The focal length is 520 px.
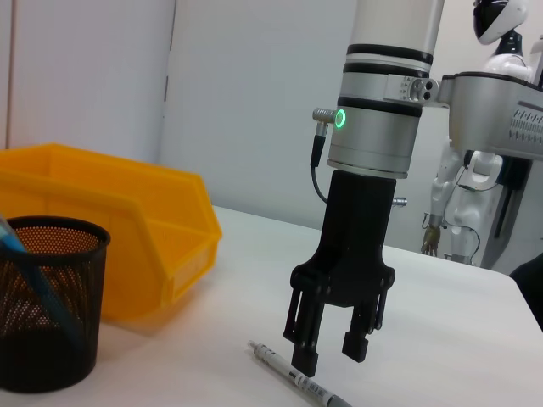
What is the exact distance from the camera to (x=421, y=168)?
2.592 meters

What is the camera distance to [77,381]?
0.376 meters

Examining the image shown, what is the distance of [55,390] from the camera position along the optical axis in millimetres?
363

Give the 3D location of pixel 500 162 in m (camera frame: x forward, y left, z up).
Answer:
(1.830, -0.822, 0.152)

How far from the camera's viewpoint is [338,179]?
1.114 ft

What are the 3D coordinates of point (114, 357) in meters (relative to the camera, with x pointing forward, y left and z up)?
(0.416, 0.121, -0.122)

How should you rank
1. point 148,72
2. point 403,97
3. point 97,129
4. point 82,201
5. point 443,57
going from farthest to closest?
point 443,57
point 148,72
point 97,129
point 82,201
point 403,97

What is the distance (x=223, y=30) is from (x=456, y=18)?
1881 mm

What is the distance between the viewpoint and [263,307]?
0.546 metres

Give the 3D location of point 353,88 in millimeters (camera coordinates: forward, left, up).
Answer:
(323, -55, 73)

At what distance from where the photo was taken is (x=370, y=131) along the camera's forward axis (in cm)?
32.2

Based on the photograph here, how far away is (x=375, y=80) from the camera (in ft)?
1.033

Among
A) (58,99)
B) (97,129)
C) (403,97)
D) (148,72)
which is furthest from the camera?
(148,72)

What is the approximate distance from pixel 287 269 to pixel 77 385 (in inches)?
13.18

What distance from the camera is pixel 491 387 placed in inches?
18.43

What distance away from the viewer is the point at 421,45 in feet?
1.018

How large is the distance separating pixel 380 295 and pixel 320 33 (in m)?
0.571

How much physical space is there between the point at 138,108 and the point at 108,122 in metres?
0.094

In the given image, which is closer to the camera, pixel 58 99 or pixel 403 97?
pixel 403 97

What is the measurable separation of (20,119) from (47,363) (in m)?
0.327

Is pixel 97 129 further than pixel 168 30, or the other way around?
pixel 168 30

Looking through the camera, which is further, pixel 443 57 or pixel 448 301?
pixel 443 57

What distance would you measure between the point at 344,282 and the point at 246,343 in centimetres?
16.1
